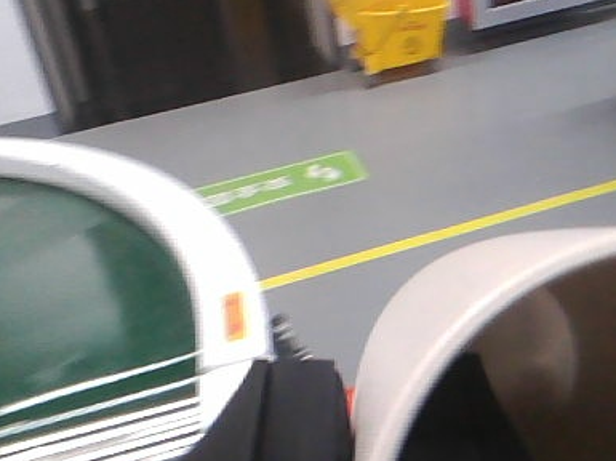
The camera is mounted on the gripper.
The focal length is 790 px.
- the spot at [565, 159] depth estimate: 268.8 cm
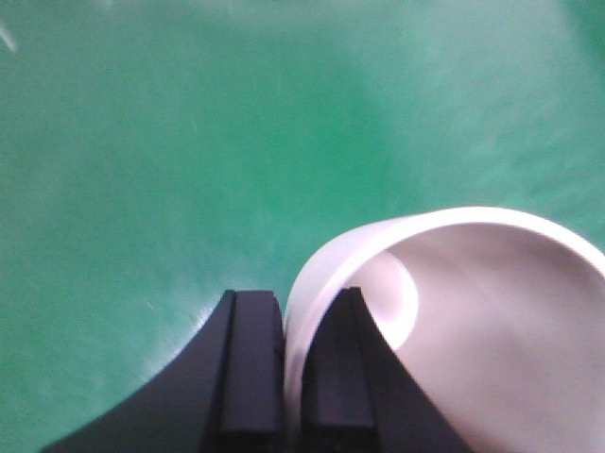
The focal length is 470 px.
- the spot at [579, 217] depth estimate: 29.5 cm
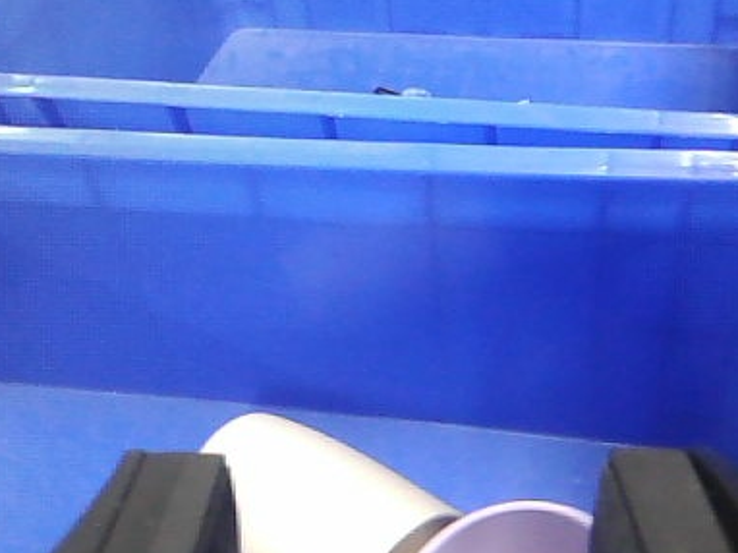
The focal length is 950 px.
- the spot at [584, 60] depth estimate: 64.3 cm
